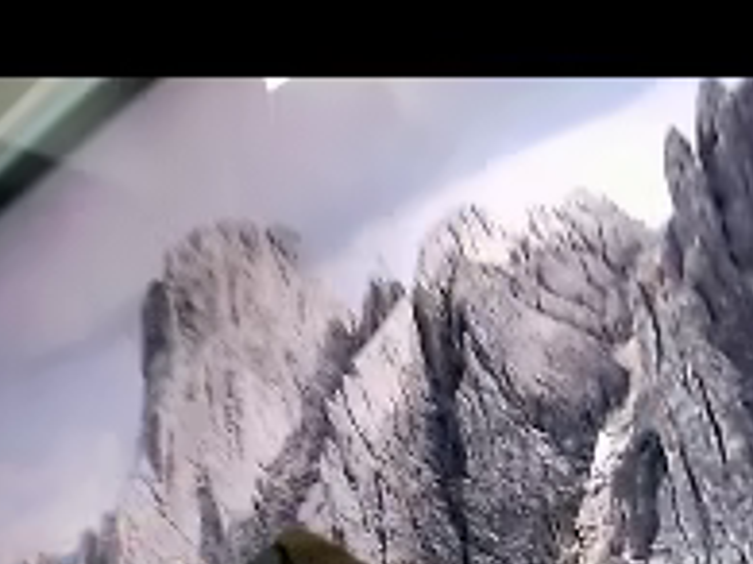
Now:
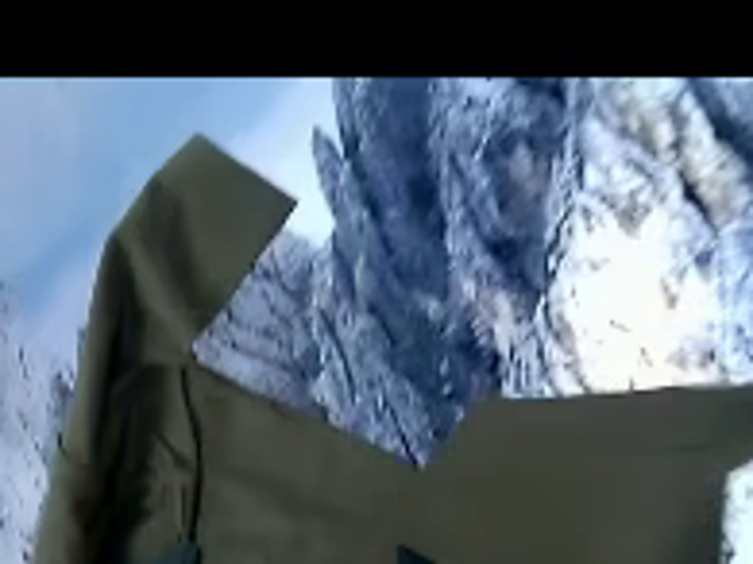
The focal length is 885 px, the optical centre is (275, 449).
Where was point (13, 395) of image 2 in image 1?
[283, 335]
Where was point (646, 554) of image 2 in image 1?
out of view
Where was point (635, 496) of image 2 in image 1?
out of view
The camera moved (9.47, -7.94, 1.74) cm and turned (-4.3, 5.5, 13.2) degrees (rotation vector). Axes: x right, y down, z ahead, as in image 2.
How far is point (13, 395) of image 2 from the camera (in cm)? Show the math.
Same point in image 1: (283, 335)
Lens distortion: small
With the camera's turn undone = (283, 335) rotated by (4.3, -5.5, -13.2) degrees = (164, 278)
Parallax in x = 164 - 13 = 151 px
Pixels from centre = 164 - 275 = -111 px
Depth = (focal length × move right - pixels from centre × move ahead) / parallax = (885 × 9.47 - (-111) × 1.74) / 151 = (8380.95 - (-193.14)) / 151 = 8574.09 / 151 = 56.8 cm
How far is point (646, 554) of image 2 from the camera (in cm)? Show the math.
Same point in image 1: out of view, so can't triangulate
Depth ≈ 34.0 cm
